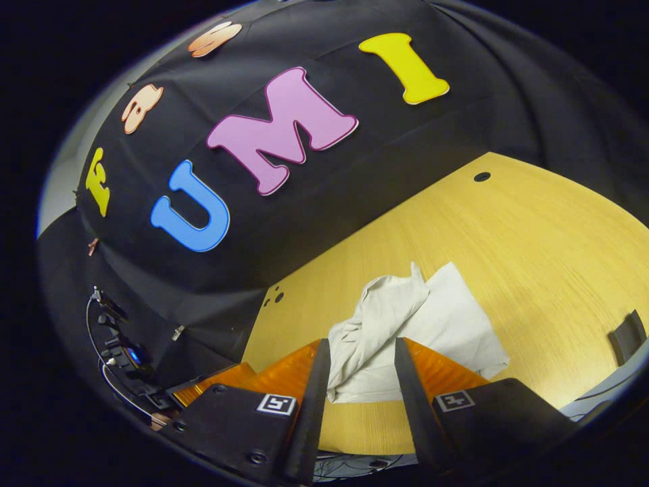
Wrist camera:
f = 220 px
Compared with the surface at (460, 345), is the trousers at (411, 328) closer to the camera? no
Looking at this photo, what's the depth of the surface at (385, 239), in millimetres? Somewhere near 581 mm.
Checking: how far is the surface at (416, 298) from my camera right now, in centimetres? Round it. About 33 cm from the camera.
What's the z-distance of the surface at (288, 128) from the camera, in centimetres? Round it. I'd estimate 46 cm.
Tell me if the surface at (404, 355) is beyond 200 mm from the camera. no
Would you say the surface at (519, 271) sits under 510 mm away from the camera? yes
